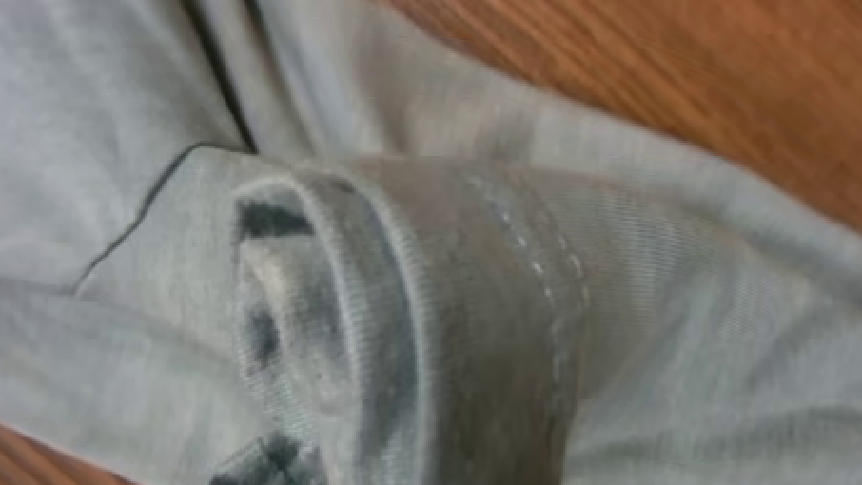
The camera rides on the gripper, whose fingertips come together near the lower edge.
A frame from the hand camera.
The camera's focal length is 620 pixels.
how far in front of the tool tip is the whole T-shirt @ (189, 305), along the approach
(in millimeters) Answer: Roughly 64 mm.
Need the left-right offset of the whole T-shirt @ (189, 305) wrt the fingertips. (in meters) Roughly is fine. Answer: Looks like 0.07 m left.
